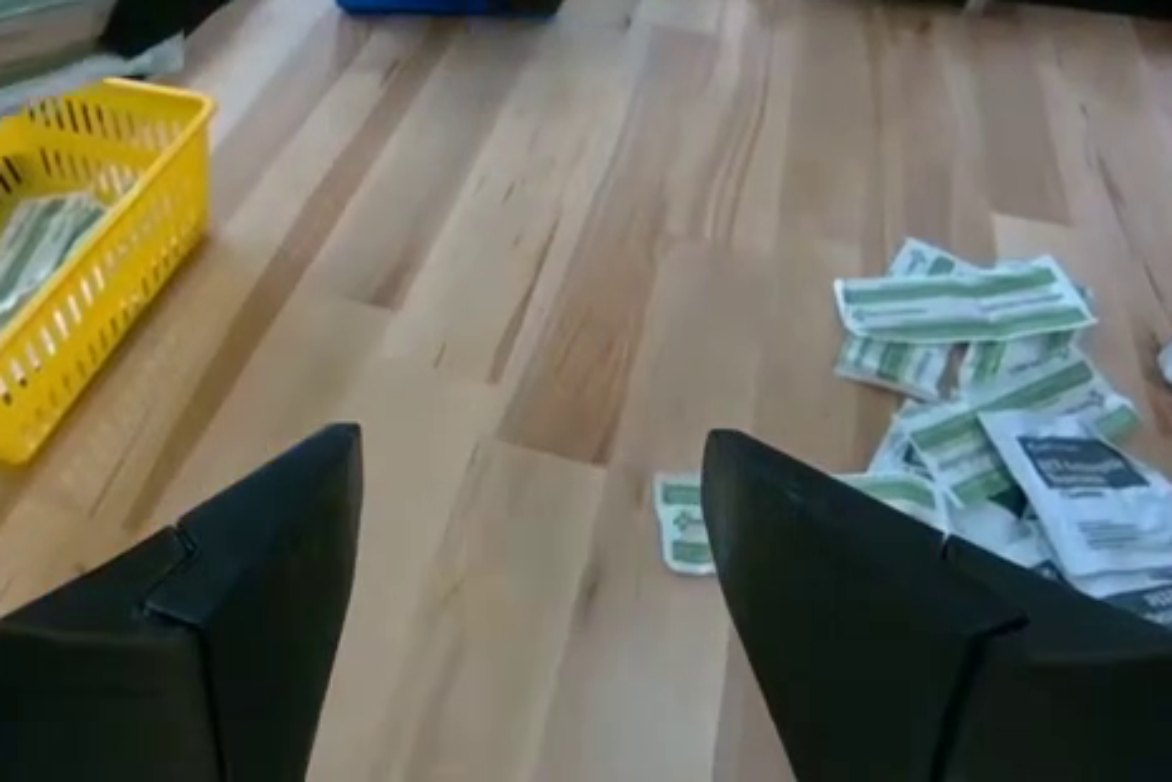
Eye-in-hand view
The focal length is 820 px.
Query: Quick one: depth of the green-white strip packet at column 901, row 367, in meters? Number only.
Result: 0.292
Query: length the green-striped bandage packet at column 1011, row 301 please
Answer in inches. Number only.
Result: 3.6
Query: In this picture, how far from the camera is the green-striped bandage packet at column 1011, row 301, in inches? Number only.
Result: 12.2
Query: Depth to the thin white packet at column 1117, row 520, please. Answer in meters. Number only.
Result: 0.245
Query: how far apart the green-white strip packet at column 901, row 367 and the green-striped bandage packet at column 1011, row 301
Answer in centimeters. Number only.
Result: 6.2
